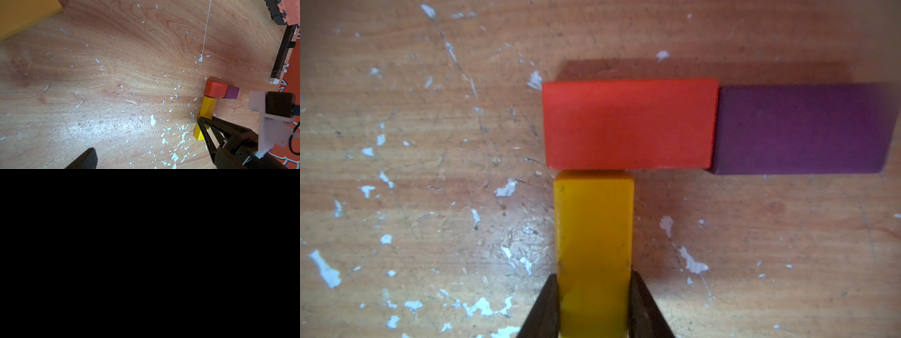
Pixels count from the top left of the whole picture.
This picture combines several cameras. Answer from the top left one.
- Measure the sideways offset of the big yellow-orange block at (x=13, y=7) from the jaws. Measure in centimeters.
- Around 10.6 cm to the left.
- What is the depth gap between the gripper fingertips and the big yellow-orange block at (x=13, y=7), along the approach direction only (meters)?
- 0.043 m.
